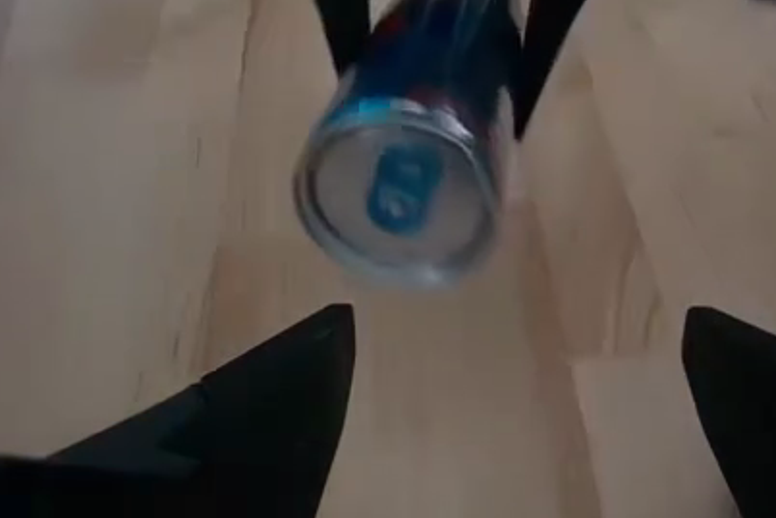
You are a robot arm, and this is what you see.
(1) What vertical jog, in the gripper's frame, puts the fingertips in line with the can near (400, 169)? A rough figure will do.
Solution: Up 2 centimeters
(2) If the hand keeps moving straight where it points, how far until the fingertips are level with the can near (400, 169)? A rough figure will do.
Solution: ~3 centimeters
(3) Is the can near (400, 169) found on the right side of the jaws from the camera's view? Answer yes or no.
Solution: No
